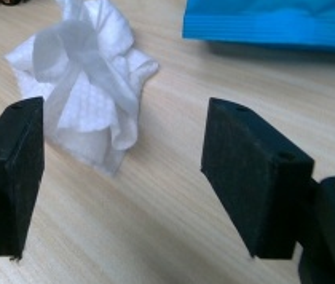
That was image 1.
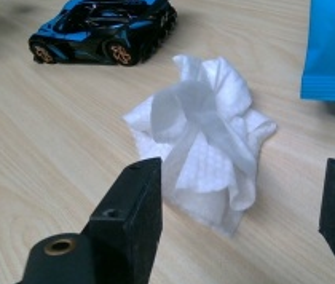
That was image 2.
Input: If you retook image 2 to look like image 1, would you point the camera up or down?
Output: down
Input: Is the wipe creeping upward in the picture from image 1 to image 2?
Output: no
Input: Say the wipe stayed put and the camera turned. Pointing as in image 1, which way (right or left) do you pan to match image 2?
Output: left
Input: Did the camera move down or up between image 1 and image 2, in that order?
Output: up
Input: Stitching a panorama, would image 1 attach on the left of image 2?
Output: no
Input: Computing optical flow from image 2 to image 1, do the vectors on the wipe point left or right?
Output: left
